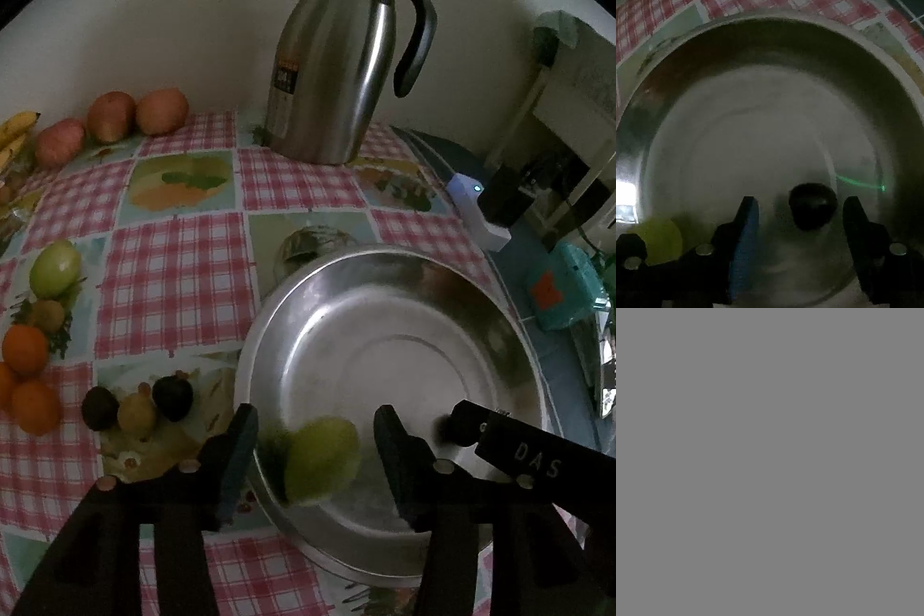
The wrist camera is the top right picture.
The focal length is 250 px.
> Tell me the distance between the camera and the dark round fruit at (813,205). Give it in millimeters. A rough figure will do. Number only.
130
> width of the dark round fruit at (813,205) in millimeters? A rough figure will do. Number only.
27
